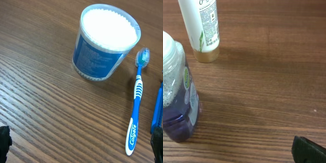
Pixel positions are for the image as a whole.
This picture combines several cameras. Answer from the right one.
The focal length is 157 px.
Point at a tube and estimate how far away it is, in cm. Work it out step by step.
Position in the image: (200, 29)
Opposite edges: (187, 31), (219, 28)
Apparent span = sqrt((219 - 187)^2 + (31 - 28)^2) = 32 px
Physical span ≈ 4.9 cm
Distance = focal length * physical span / apparent span = 157 * 4.9 / 32 = 24.0 cm
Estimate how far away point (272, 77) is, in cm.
25.4
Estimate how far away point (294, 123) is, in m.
0.208
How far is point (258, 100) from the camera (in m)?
0.231
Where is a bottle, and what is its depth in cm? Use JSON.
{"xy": [165, 86], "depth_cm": 12.8}
